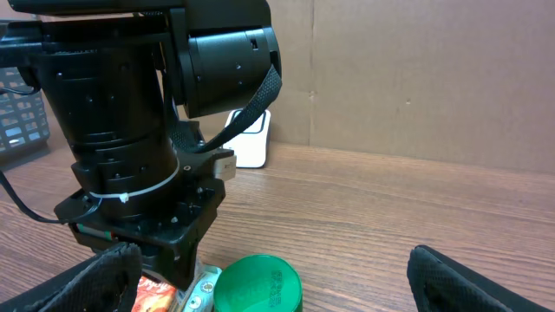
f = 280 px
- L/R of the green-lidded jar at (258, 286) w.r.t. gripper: left
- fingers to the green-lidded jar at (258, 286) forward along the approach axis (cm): 8
